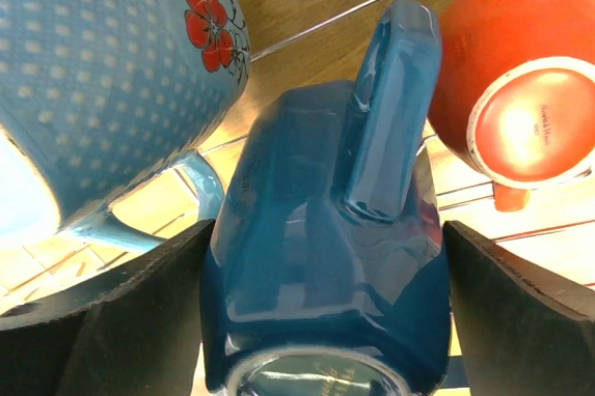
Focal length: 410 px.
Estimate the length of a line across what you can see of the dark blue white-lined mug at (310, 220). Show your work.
Real size ≈ 6.1 cm
Edge pixels: (216, 224), (437, 216)
Size in the image = √((437 - 216)² + (224 - 216)²) = 221 px
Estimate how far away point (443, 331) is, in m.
0.104
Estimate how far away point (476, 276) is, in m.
0.107
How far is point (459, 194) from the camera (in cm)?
21.3
